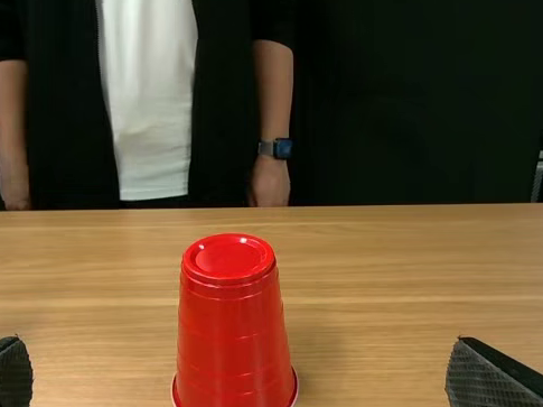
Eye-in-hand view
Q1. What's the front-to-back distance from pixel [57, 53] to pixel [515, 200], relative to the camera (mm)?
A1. 216 mm.

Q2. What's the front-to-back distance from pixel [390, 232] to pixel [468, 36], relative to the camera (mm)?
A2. 152 mm.

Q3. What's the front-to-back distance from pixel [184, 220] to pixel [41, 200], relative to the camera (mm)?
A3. 115 mm.

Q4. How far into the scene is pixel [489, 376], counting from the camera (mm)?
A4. 82 mm.

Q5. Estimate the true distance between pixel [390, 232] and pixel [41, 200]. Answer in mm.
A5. 567 mm.

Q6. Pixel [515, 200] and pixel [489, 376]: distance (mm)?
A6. 856 mm.

